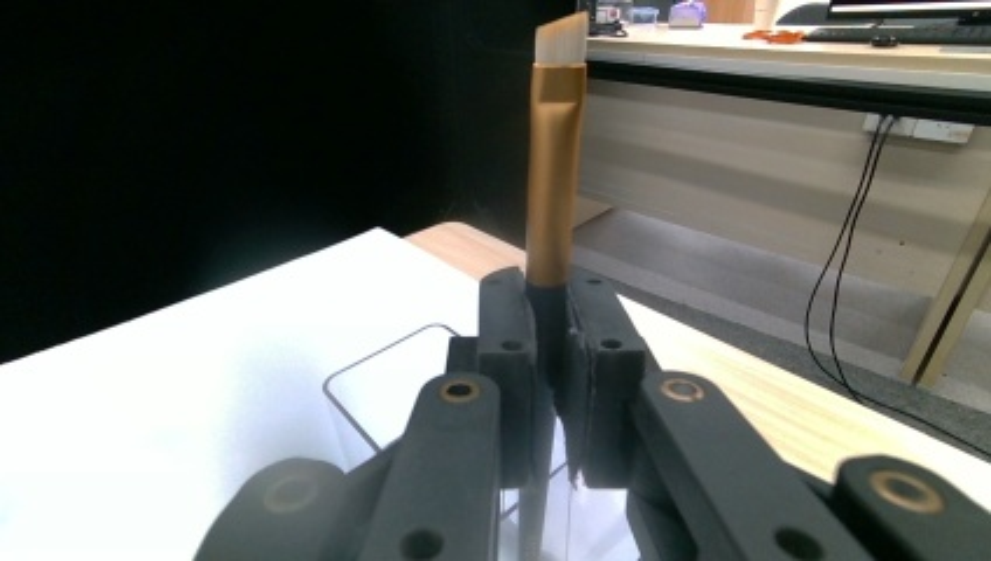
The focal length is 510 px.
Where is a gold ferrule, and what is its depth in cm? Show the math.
Pixel: (562, 129)
Endpoints: (551, 286), (559, 67)
Span in the image = sqrt((559 - 551)**2 + (286 - 67)**2) = 219 px
Real span ~ 3.7 cm
Distance from the camera = focal length * real span / span in the image = 510 * 3.7 / 219 = 8.6 cm
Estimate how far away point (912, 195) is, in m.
1.040
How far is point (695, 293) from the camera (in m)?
1.574
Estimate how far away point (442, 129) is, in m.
1.033
